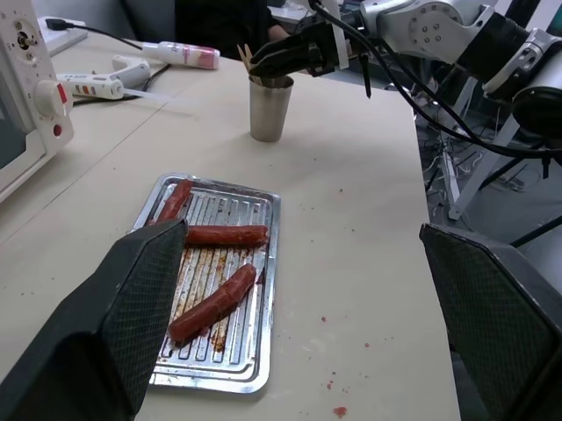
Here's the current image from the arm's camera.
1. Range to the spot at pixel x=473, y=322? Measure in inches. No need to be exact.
3 in
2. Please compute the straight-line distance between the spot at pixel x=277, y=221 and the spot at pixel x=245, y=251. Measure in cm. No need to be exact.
6 cm
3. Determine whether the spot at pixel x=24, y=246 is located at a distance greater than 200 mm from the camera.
Yep
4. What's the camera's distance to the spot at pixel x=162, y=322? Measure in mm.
84 mm
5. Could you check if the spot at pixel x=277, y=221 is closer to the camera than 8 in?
Nope
